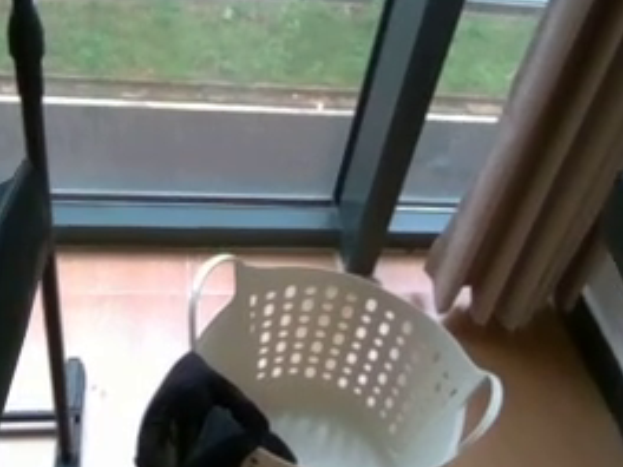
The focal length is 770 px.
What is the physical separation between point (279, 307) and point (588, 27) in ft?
2.348

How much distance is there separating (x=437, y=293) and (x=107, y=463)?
2.568 ft

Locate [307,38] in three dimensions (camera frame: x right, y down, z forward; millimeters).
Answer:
(-9, -391, 1543)

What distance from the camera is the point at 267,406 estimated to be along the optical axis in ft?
4.453

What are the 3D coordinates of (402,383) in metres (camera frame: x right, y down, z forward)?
(0.149, 0.250, 1.285)

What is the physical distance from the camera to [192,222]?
63.98 inches

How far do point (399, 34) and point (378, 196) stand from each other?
1.124 feet

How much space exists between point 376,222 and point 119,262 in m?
0.546

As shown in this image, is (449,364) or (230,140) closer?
(449,364)

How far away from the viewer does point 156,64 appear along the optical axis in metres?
1.494

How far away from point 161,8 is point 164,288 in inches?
21.11

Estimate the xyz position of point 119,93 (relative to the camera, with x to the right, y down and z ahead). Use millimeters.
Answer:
(-387, -281, 1515)

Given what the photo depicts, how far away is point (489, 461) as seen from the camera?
138.4cm

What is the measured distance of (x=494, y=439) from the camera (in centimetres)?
141.9

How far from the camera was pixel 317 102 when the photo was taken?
1.667 m

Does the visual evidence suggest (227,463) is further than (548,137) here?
No

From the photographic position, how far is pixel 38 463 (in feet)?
3.998

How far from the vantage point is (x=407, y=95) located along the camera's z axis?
4.766ft

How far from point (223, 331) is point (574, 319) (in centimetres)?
78.9

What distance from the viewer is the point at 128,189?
1.681m
